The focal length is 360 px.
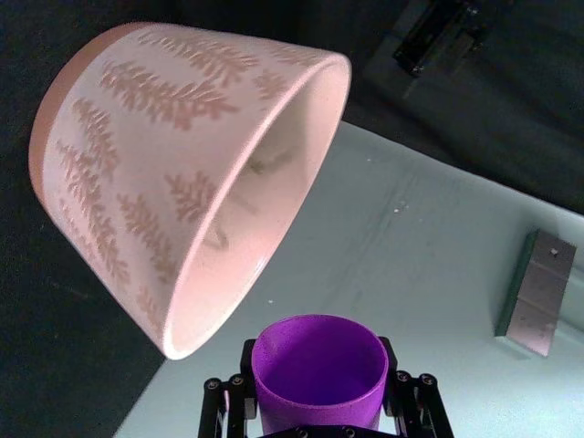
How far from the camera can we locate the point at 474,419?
2.206ft

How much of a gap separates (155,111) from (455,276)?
2.602 feet

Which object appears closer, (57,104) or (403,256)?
(57,104)

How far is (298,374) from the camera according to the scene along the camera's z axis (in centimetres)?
16.4

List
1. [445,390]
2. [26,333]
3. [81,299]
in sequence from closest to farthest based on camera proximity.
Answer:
1. [26,333]
2. [81,299]
3. [445,390]

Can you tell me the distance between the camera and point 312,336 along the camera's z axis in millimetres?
163

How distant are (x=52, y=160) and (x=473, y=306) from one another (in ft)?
2.656

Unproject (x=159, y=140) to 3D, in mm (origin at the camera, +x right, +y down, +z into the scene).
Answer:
(-37, -23, 102)

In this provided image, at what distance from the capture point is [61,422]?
26.3 cm

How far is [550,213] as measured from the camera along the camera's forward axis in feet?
2.761

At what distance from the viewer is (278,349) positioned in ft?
0.523

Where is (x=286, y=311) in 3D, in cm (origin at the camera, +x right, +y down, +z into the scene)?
(-0.9, 18.7, 72.9)

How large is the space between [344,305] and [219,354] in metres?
0.267

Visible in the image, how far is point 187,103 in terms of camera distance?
10.2 cm

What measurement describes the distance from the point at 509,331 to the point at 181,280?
0.790 meters

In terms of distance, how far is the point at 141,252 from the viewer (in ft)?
0.335

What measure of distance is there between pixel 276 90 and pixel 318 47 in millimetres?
280

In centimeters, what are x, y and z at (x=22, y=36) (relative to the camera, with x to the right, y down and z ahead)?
(-7.9, -5.3, 10.4)

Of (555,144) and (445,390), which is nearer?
(445,390)

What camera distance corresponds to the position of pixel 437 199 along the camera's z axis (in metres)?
0.841

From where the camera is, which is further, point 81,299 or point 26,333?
point 81,299

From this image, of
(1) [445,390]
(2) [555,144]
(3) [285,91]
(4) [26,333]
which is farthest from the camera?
(2) [555,144]

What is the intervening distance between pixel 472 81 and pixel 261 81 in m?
0.799
